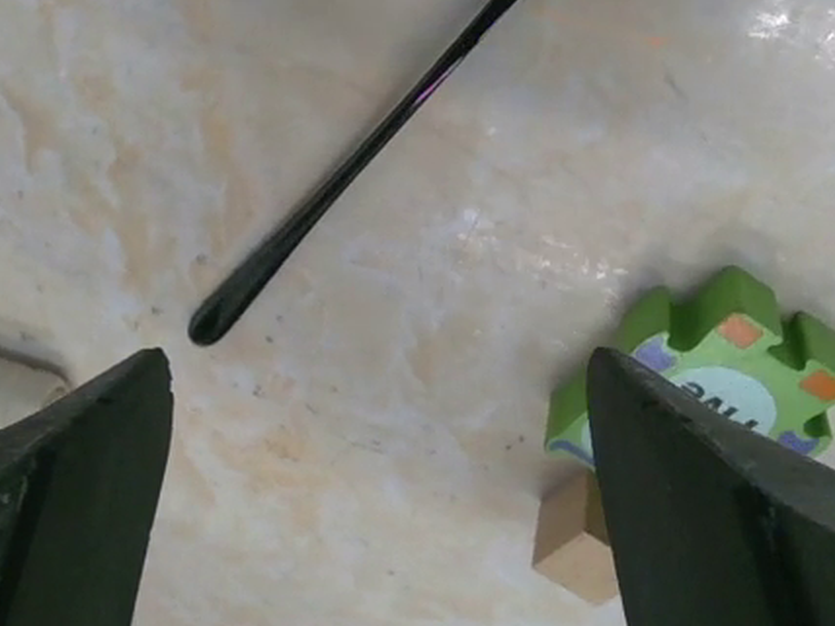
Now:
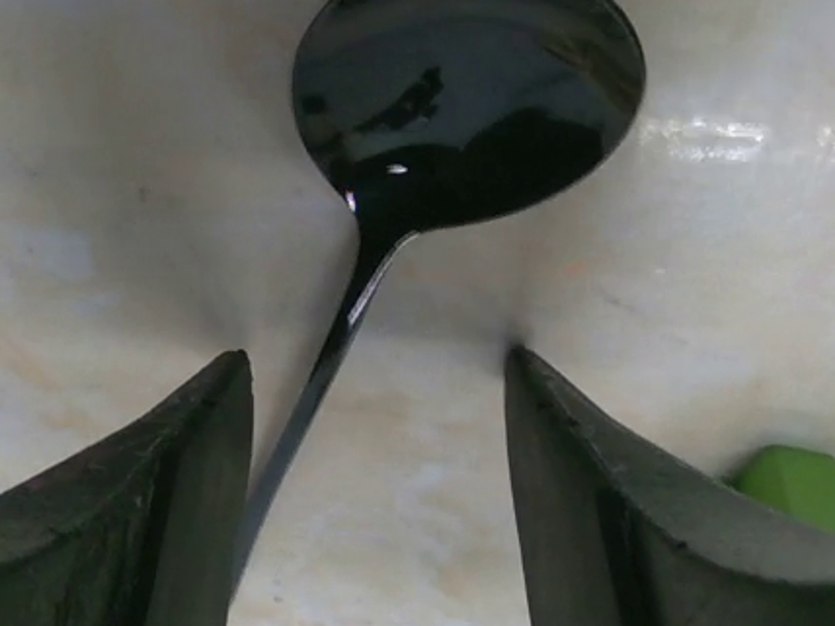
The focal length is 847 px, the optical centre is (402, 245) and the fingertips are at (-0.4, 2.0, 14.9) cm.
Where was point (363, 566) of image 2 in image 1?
[360, 318]
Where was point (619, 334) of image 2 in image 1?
[662, 114]
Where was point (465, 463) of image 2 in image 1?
[497, 217]
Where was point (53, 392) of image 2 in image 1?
[206, 45]
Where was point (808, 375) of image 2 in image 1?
[782, 198]
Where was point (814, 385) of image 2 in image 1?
[783, 209]
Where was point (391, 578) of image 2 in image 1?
[377, 339]
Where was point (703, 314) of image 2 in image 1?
[727, 114]
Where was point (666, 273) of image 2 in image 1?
[717, 65]
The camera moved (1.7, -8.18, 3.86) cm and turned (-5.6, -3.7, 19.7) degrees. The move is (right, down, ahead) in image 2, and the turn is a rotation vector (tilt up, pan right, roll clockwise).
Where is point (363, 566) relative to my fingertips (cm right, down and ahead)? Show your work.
In image 1: (360, 318)
Lens distortion: small
Without the rotation = (360, 318) rotated by (5.6, 3.7, -19.7) degrees = (427, 237)
Parallax in y = 237 − 566 = -329 px
Pixels from centre = 237 − 245 = -8 px
Depth = (focal length × move down − pixels from centre × move ahead) / parallax = (847 × (-8.18) − (-8) × 3.86) / (-329) = (-6928.46 − (-30.88)) / (-329) = -6897.58 / (-329) = 21.0 cm
Right of the camera = (x − centre x) × depth / focal length = (363 − 402) × 21.0 / 847 = -1.0 cm
Down from the camera = (y − centre y) × depth / focal length = (566 − 245) × 21.0 / 847 = 8.0 cm
From the fingertips = (right, down, depth) − fingertips = (-1.0, 8.0, 21.0) − (-0.4, 2.0, 14.9) = (-0.6, 6.0, 6.1) cm
Would the fingertips close on that exact spot? no
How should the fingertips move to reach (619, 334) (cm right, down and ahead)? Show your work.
In image 1: (662, 114)
Lens distortion: small
Without the rotation = (662, 114) rotated by (5.6, 3.7, -19.7) degrees = (652, -69)
Parallax in y = -69 − 334 = -403 px
Pixels from centre = -69 − 245 = -314 px
Depth = (focal length × move down − pixels from centre × move ahead) / parallax = (847 × (-8.18) − (-314) × 3.86) / (-403) = (-6928.46 − (-1212.04)) / (-403) = -5716.42 / (-403) = 14.2 cm
Right of the camera = (x − centre x) × depth / focal length = (619 − 402) × 14.2 / 847 = 3.6 cm
Down from the camera = (y − centre y) × depth / focal length = (334 − 245) × 14.2 / 847 = 1.5 cm
From the fingertips = (right, down, depth) − fingertips = (3.6, 1.5, 14.2) − (-0.4, 2.0, 14.9) = (4.0, -0.5, -0.7) cm
Would the fingertips close on that exact spot? maybe
